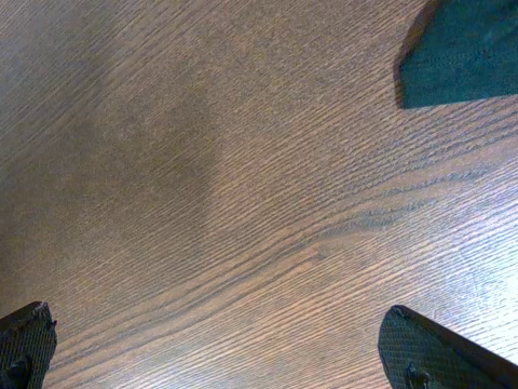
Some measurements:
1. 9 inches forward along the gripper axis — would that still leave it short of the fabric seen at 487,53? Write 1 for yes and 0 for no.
0
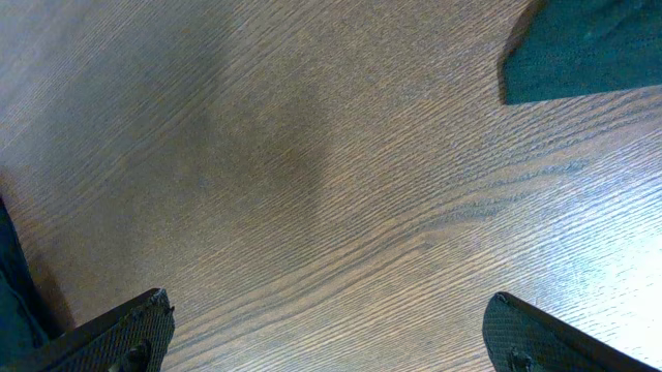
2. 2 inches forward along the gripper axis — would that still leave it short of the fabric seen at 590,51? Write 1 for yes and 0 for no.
1
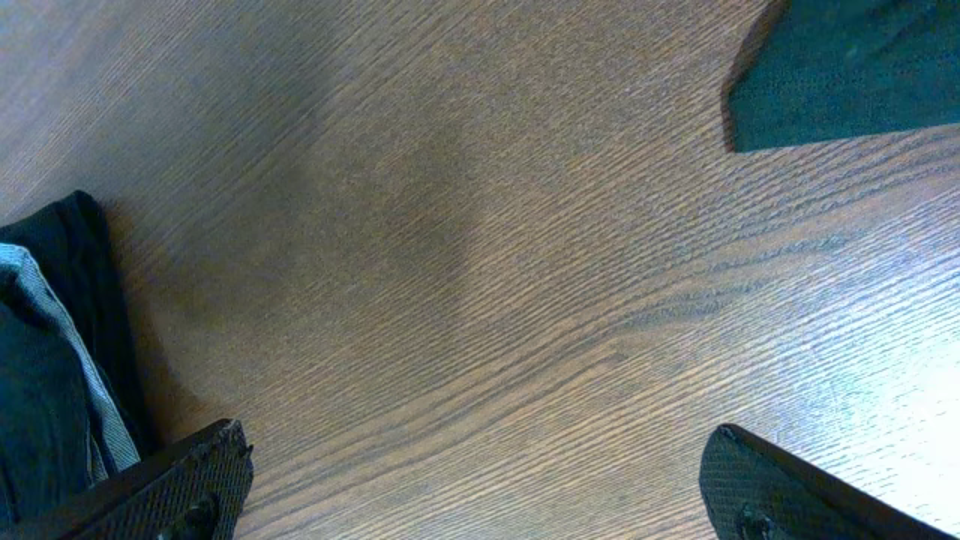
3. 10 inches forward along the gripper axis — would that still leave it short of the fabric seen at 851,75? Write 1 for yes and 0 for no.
0
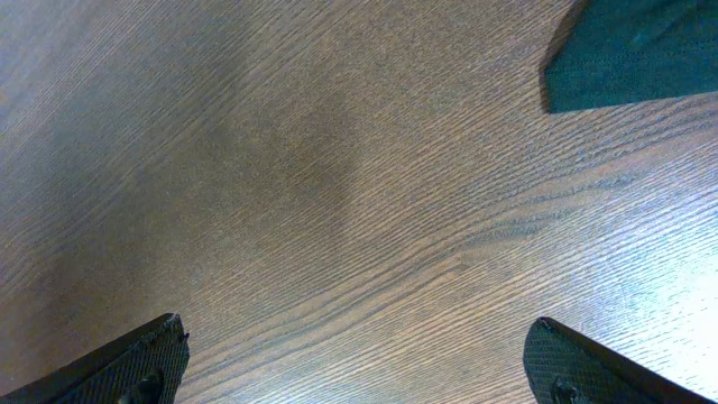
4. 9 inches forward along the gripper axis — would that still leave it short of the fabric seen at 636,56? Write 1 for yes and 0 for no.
0
